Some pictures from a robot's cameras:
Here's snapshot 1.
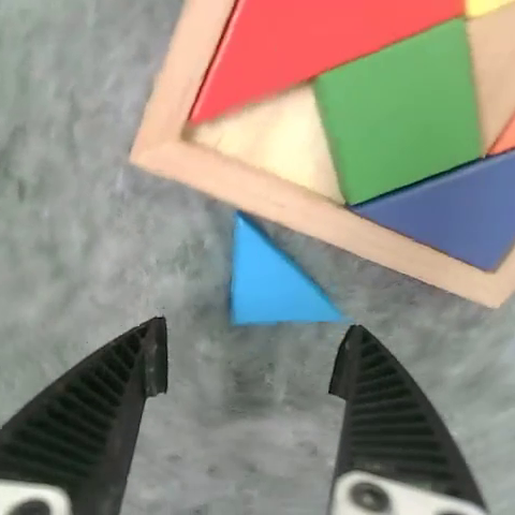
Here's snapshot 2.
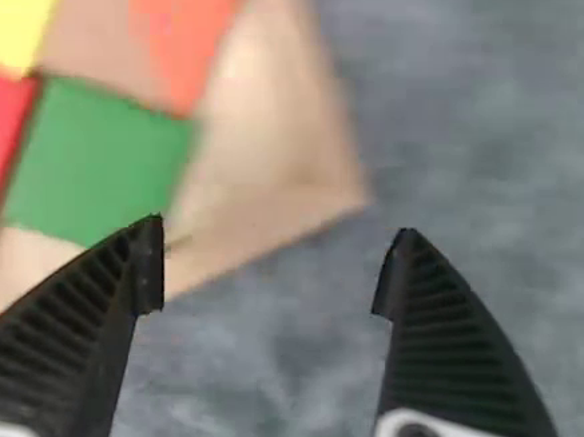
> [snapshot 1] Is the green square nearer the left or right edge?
right
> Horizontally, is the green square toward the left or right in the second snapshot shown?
left
